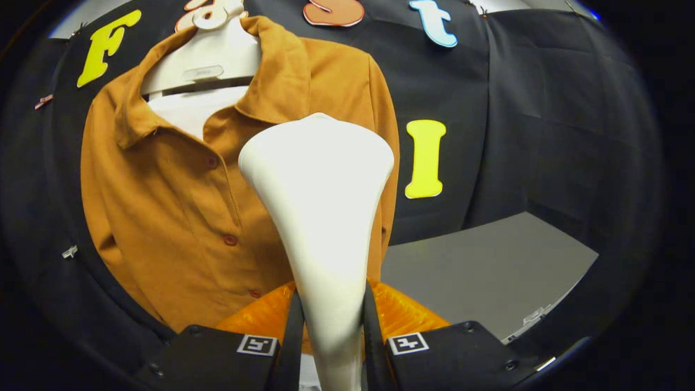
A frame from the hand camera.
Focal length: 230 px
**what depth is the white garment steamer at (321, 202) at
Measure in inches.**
Close to 4.4 inches.

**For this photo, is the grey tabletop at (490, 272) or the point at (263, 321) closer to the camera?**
The point at (263, 321) is closer.

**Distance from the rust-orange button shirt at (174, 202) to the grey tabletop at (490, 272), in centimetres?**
Just about 49.5 centimetres.

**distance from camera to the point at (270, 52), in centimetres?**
About 16.0 centimetres from the camera.

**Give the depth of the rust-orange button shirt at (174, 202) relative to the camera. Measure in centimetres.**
Estimated at 19.5 centimetres.

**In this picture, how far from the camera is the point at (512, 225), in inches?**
The depth is 18.7 inches.

